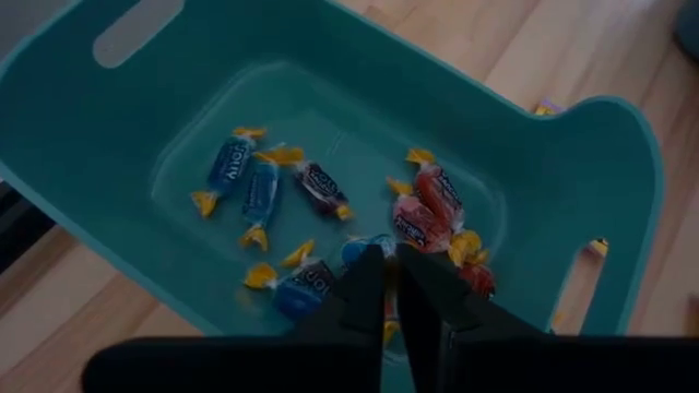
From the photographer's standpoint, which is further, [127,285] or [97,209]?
[127,285]

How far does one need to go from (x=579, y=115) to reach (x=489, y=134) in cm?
4.0

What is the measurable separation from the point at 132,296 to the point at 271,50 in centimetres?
14.7

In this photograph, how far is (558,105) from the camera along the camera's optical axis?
226 millimetres

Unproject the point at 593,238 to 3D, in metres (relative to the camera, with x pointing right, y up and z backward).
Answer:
(0.091, -0.015, -0.132)

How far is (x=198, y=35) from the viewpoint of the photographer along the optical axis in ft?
0.55

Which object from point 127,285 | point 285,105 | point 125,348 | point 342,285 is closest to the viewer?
point 125,348

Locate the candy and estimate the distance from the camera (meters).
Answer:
[421,213], 0.177 meters

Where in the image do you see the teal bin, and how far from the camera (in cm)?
(98, 130), 14.2 cm

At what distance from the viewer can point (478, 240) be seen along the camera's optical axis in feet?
0.58

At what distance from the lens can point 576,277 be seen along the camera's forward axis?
0.621 feet

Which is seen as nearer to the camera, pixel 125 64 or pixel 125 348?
pixel 125 348

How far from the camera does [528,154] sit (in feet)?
0.55

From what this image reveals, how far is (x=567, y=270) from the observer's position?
5.29 inches

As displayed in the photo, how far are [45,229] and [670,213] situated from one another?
0.34 m

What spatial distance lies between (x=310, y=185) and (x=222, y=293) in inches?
2.50

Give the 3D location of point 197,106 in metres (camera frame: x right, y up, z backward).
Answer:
(-0.082, 0.050, -0.187)

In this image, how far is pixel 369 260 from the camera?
0.301 ft

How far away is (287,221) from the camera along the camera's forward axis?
0.583 ft
